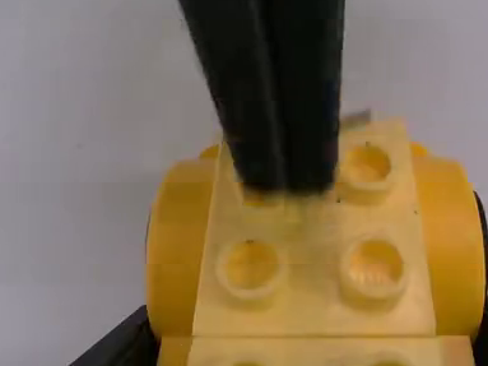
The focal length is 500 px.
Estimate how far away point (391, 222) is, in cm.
7.5
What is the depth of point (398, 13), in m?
0.166
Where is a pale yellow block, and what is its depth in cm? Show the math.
Position in the image: (334, 263)
Endpoints: (208, 230), (421, 228)
Apparent size = sqrt((421 - 208)**2 + (230 - 228)**2) = 213 px
Actual size ~ 3.2 cm
Depth = focal length * actual size / apparent size = 500 * 3.2 / 213 = 7.5 cm
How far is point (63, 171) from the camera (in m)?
0.127
